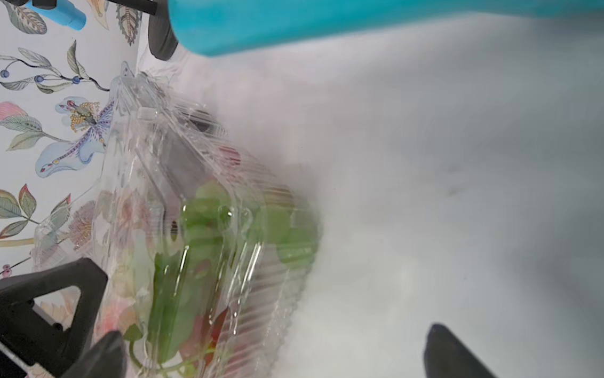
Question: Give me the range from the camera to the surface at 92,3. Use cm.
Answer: Approximately 59.3 cm

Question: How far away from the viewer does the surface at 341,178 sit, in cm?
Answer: Approximately 18.0 cm

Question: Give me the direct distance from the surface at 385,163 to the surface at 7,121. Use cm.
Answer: Approximately 64.8 cm

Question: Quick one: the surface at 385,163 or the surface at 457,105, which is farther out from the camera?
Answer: The surface at 385,163

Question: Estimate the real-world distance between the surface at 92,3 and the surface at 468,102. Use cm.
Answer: Approximately 69.8 cm

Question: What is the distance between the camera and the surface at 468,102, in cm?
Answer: Approximately 13.3 cm

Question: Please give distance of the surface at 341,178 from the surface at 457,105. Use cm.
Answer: Approximately 6.3 cm

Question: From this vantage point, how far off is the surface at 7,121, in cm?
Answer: Approximately 53.8 cm

